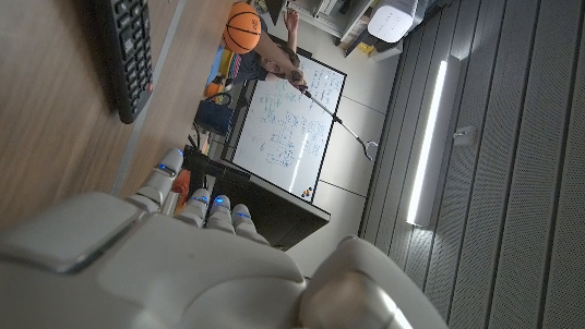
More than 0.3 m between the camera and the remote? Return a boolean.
false

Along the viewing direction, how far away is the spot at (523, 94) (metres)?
1.55

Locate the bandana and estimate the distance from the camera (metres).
bandana not visible

